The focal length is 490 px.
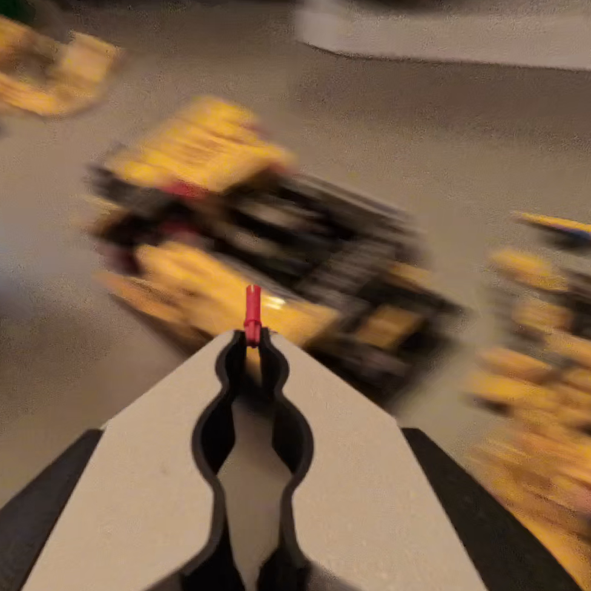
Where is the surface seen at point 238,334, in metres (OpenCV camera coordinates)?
(-0.017, 0.012, 0.132)

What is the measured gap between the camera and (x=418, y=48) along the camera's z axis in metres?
0.389

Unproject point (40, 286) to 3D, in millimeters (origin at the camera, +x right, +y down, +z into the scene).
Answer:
(-170, -2, 313)

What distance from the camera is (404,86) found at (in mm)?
374

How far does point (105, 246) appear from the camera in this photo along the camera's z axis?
32.7 cm

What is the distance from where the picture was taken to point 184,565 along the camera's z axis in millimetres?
62

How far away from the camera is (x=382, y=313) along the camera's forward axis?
225mm

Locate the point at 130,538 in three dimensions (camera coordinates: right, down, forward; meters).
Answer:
(-0.025, 0.037, 0.066)

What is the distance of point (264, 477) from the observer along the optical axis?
0.199 m

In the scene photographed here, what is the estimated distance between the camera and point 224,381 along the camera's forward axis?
107 millimetres

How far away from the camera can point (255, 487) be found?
0.196 metres

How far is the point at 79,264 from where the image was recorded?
1.048ft
